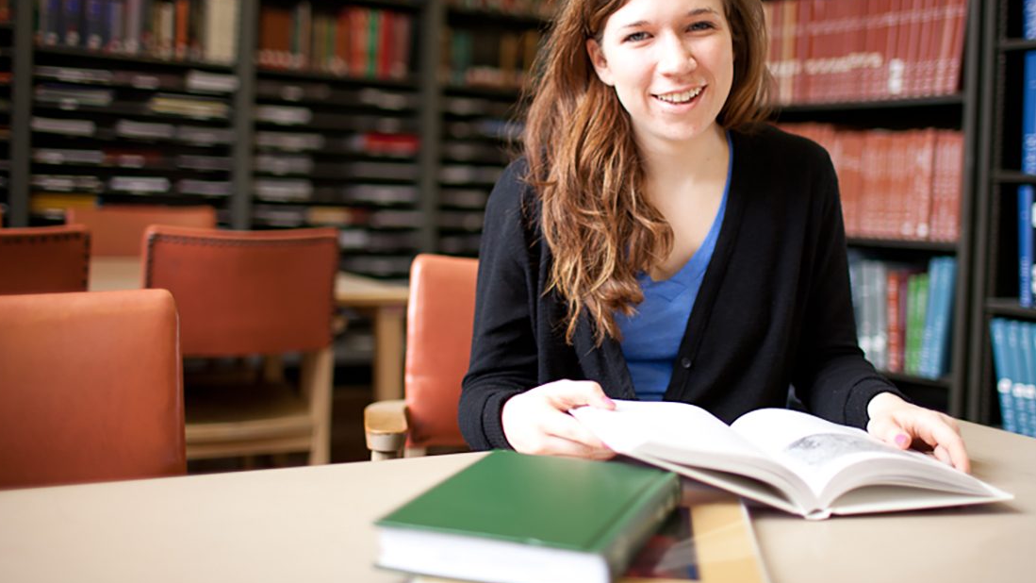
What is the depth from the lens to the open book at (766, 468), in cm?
85.5
